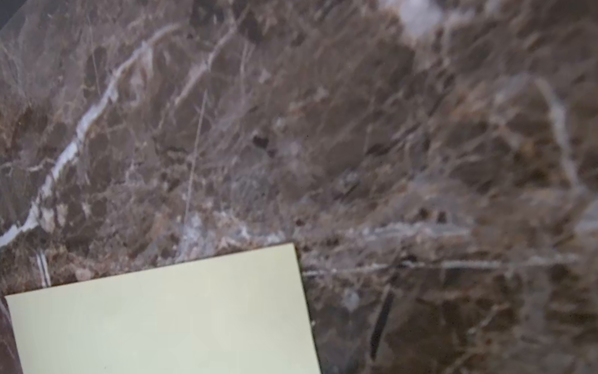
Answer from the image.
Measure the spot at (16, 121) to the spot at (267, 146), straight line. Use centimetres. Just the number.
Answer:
14
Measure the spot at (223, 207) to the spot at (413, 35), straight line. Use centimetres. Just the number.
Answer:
6
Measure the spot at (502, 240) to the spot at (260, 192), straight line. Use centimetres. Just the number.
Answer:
6
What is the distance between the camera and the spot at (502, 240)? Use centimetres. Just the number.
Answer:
7
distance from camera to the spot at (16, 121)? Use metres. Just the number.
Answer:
0.18
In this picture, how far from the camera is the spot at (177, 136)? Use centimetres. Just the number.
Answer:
12
